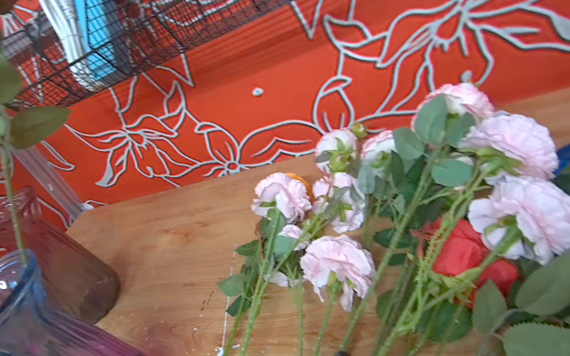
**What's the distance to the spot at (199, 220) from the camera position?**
0.599 m.

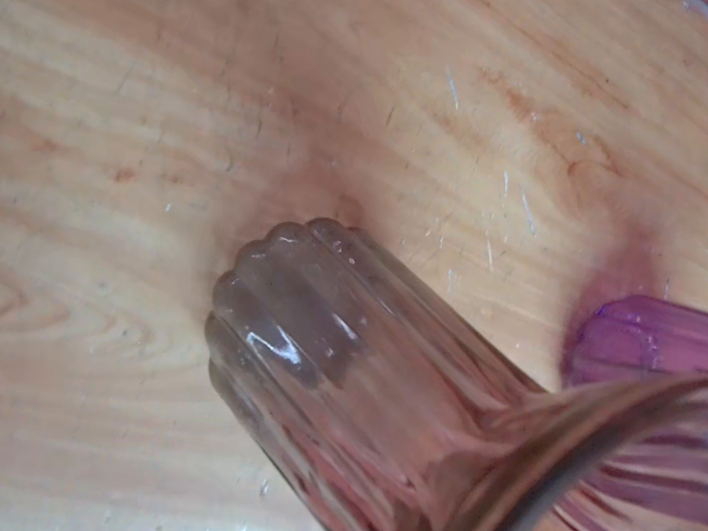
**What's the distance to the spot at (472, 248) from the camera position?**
0.314 m.

